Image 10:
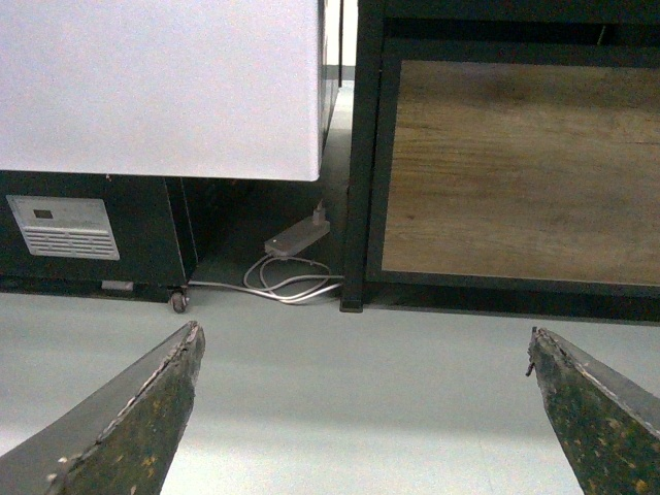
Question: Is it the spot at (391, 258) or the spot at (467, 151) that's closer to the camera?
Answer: spot at (467, 151)

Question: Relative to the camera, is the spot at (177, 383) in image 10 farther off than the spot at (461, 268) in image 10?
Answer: Nope

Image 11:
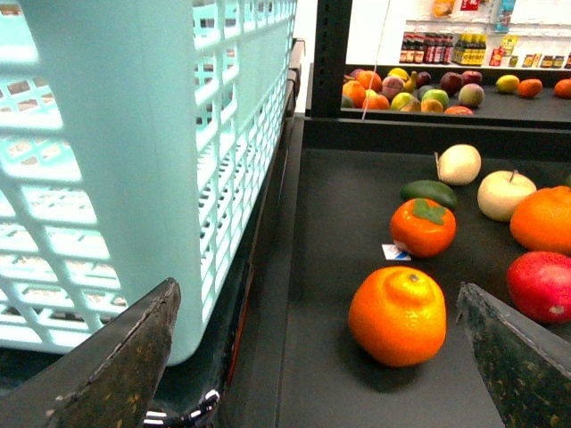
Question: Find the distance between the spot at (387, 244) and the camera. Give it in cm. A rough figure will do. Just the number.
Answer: 53

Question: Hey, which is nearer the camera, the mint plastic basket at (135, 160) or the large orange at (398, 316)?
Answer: mint plastic basket

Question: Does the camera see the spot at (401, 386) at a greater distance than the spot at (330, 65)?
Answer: Nope

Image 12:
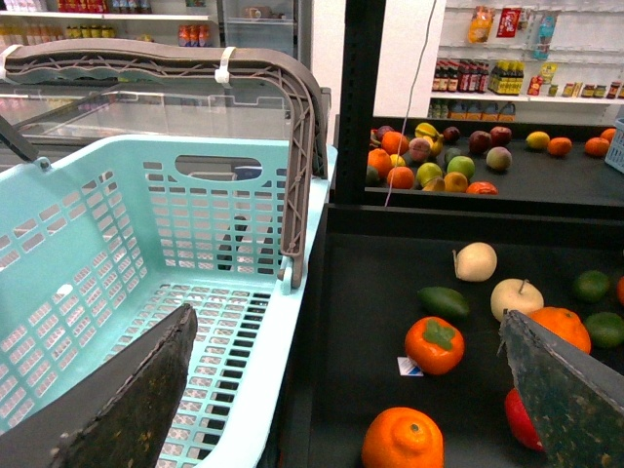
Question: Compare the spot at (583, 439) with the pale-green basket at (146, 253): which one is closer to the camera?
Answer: spot at (583, 439)

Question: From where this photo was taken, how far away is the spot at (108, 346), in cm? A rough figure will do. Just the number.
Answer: 42

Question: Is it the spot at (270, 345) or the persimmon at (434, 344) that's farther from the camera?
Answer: persimmon at (434, 344)

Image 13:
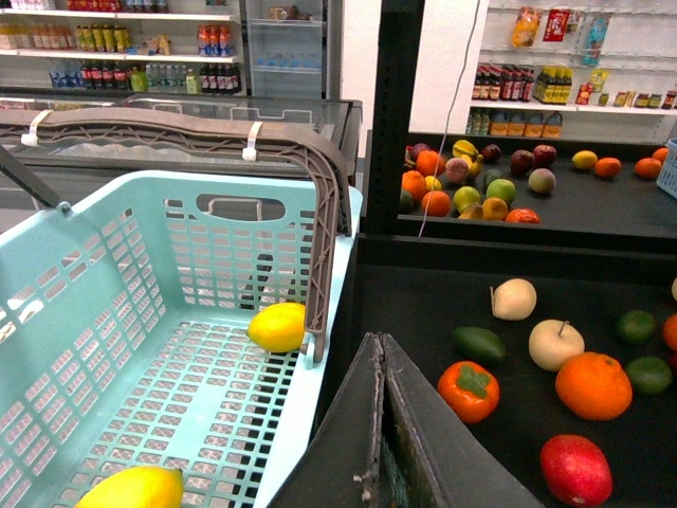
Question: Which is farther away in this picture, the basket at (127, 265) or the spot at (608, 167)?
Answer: spot at (608, 167)

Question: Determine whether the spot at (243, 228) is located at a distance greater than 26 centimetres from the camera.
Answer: Yep

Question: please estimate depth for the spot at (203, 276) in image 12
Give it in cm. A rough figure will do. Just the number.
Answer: 52

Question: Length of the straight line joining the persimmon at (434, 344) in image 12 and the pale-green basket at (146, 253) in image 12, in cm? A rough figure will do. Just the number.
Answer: 43

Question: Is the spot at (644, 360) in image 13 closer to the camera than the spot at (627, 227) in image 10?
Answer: Yep

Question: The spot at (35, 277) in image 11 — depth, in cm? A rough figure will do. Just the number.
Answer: 15

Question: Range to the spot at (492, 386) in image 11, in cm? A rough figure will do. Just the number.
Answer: 9

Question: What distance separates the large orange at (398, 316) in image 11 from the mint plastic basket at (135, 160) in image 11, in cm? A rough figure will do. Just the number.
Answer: 26

